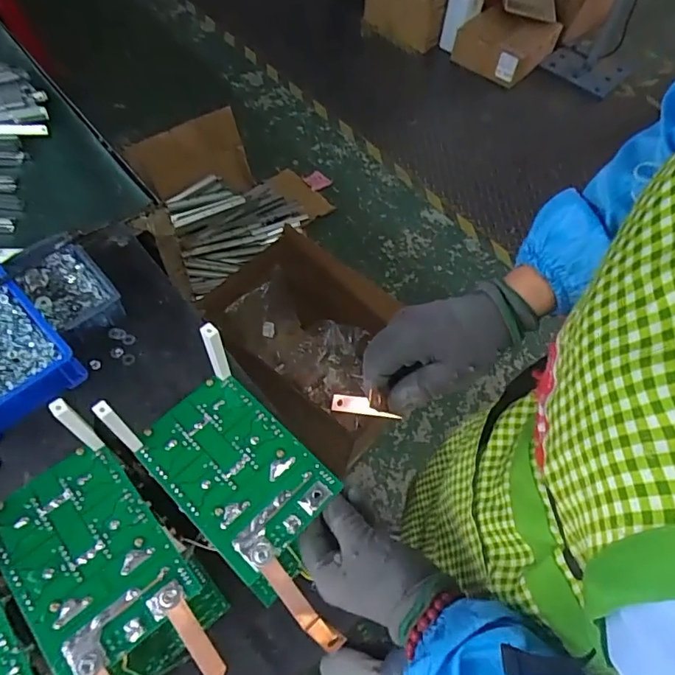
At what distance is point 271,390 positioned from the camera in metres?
1.180

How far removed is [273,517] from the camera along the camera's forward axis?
1.404 ft

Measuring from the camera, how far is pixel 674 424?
0.574 feet

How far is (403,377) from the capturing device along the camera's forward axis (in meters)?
0.409

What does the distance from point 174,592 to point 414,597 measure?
0.609 ft

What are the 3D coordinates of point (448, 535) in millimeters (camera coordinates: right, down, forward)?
(106, 189, 481)

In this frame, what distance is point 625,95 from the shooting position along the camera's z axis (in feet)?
6.910

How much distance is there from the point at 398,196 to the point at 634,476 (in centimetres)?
167.9

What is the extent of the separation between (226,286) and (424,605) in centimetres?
101.5

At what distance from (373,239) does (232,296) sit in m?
0.615

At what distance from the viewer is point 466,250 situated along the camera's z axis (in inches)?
66.82

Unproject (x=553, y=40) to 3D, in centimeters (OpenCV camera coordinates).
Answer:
(93.0, -128.0, 216.6)

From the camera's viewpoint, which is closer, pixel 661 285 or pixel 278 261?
pixel 661 285

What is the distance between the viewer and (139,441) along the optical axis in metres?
0.451

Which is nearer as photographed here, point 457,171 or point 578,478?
point 578,478

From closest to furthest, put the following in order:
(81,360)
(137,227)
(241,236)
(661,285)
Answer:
(661,285), (81,360), (137,227), (241,236)

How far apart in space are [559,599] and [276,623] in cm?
29.1

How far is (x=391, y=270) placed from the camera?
1635 millimetres

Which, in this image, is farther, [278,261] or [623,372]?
[278,261]

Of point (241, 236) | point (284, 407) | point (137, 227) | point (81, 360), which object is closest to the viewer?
point (81, 360)

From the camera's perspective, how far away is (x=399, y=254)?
1.669m

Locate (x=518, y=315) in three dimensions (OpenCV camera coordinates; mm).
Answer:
(140, -17, 388)

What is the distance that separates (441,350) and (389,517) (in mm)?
981
